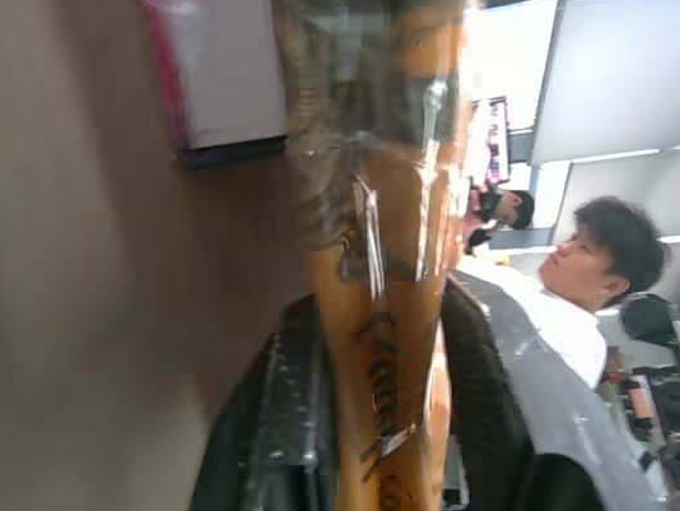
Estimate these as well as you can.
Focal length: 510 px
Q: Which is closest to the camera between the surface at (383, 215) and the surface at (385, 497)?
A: surface at (383, 215)
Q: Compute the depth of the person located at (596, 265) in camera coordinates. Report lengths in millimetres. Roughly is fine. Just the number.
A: 932
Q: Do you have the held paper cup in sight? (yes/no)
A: No.
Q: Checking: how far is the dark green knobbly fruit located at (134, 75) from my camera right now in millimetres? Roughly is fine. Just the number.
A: Can't see any dark green knobbly fruit.
